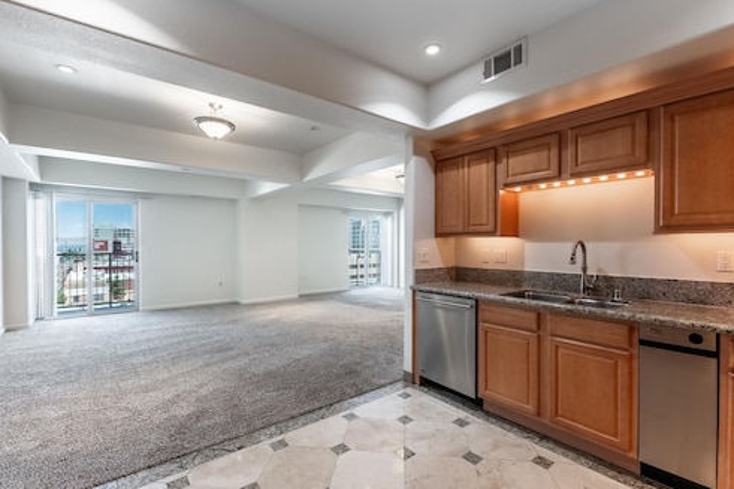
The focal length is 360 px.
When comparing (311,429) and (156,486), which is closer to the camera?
(156,486)

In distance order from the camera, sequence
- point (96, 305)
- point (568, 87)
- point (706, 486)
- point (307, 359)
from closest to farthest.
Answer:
point (706, 486), point (568, 87), point (307, 359), point (96, 305)

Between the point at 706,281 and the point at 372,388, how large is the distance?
2.62m

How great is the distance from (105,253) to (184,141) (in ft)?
11.4

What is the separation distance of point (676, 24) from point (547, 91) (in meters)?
0.69

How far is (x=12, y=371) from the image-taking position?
377cm

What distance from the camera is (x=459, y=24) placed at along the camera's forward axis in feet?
7.90

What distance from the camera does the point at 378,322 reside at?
600 cm

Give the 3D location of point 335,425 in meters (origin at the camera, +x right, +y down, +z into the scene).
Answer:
(-0.23, 1.35, 2.66)

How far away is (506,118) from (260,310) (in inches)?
230

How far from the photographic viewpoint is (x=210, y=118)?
12.8 ft

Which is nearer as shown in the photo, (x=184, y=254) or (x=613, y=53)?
(x=613, y=53)

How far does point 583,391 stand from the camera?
223 centimetres

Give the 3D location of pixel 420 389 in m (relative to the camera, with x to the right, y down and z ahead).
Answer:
(0.50, 1.36, 3.32)

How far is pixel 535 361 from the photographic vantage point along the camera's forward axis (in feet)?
8.11

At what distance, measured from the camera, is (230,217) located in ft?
26.8

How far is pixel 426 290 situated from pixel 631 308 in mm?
1540

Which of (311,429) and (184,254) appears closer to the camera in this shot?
(311,429)

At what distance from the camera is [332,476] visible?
2.07m

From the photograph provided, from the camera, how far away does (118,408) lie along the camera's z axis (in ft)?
9.64

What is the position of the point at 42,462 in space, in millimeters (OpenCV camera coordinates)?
(-2006, 1351, 2212)

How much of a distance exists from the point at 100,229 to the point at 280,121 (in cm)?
476

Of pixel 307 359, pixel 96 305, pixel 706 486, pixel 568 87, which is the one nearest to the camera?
pixel 706 486
